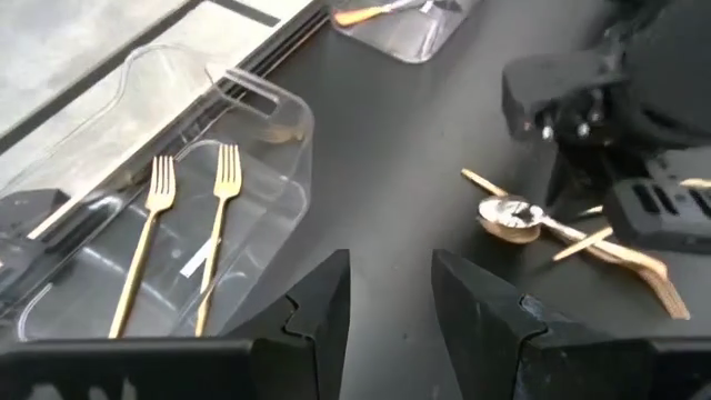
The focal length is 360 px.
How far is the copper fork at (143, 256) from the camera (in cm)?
32.6
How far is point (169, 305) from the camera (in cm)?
29.2
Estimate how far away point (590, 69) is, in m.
0.201
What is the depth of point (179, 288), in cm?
29.9
